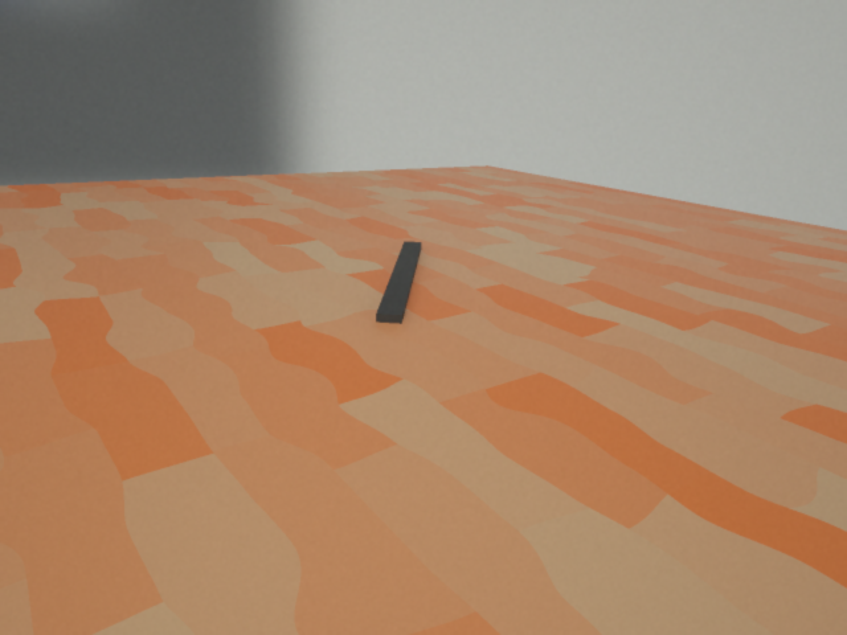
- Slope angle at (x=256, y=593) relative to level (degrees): 0
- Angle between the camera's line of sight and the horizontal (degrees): 20
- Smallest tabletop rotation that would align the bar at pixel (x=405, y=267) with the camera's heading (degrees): 2
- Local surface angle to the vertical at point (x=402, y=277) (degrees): 90
